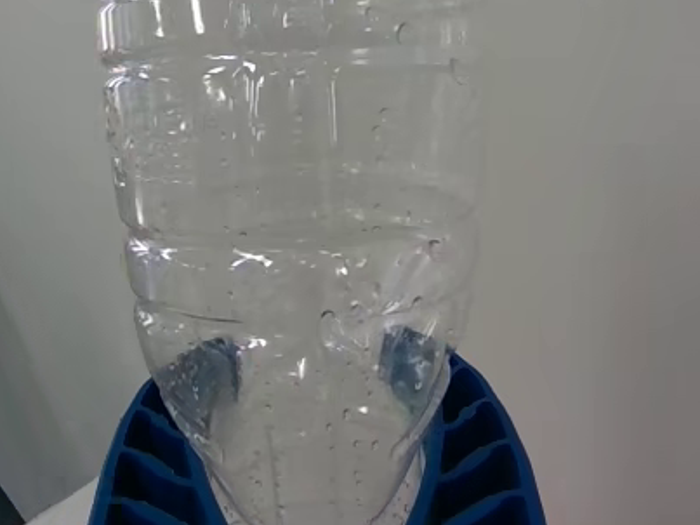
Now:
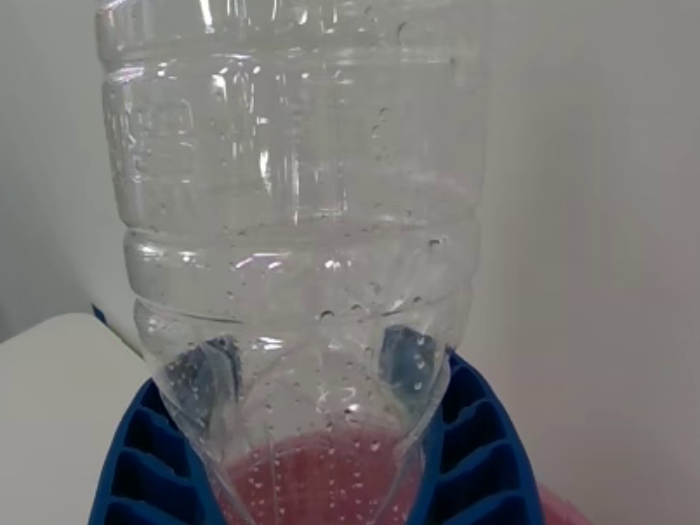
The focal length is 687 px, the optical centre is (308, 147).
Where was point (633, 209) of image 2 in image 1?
[603, 326]
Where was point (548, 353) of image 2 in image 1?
[560, 460]
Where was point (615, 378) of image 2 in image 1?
[620, 478]
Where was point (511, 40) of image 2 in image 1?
[483, 192]
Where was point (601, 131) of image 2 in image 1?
[566, 262]
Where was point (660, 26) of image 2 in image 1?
[593, 178]
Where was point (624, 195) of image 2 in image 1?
[594, 315]
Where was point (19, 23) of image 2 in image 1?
[77, 186]
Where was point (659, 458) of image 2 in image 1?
out of view
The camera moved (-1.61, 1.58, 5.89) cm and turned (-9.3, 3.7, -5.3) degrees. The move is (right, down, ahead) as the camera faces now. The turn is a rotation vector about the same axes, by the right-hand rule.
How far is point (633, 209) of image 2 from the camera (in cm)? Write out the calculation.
Same point in image 1: (603, 326)
Lens distortion: small
Without the rotation = (603, 326) rotated by (9.3, -3.7, 5.3) degrees = (532, 231)
Shift in x = 532 - 633 = -101 px
Pixels from centre = 532 - 308 = 224 px
Depth = (focal length * move right - pixels from centre * move ahead) / shift = (687 * (-1.61) - 224 * 5.89) / (-101) = (-1106.07 - 1319.36) / (-101) = -2425.43 / (-101) = 24.0 cm
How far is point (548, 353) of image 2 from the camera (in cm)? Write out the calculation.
Same point in image 1: (560, 460)
Lens distortion: small
Without the rotation = (560, 460) rotated by (9.3, -3.7, 5.3) degrees = (475, 347)
Shift in x = 475 - 548 = -73 px
Pixels from centre = 475 - 308 = 167 px
Depth = (focal length * move right - pixels from centre * move ahead) / shift = (687 * (-1.61) - 167 * 5.89) / (-73) = (-1106.07 - 983.63) / (-73) = -2089.7 / (-73) = 28.6 cm
